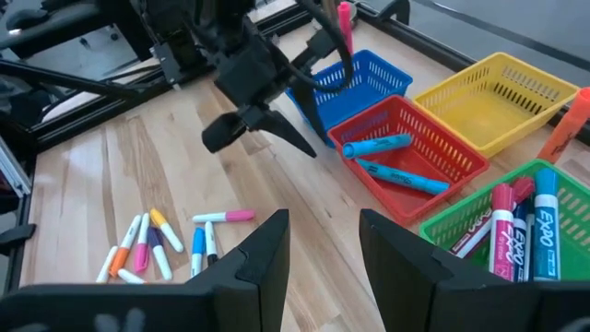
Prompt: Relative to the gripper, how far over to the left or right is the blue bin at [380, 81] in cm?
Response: Right by 12.0 centimeters

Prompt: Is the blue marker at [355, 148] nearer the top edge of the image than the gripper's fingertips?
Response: Yes

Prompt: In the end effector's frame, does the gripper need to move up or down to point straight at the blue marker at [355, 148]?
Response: Down

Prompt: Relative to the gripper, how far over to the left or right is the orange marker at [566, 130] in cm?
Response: Right by 25.3 centimeters

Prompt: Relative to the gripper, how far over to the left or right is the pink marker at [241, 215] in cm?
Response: Left by 8.3 centimeters

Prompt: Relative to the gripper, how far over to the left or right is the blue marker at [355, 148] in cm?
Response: Right by 6.1 centimeters

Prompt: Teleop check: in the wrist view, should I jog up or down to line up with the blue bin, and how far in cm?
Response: Up by 1.7 centimeters

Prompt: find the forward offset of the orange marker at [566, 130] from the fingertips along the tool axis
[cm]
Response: 18.8 centimeters

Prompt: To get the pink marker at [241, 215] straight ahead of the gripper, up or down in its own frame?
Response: Down

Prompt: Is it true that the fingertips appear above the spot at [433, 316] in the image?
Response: Yes

